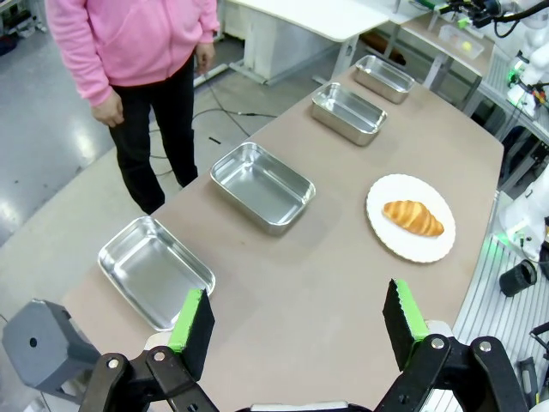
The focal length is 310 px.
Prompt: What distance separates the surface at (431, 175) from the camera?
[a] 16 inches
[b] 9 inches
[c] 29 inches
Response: [c]

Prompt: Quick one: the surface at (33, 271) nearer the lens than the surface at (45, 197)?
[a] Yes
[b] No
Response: [a]

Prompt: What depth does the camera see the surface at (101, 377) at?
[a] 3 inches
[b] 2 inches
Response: [a]

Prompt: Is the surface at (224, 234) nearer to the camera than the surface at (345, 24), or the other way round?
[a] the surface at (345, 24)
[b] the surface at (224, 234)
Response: [b]

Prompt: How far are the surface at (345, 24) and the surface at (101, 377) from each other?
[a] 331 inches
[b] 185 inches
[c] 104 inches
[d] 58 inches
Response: [d]

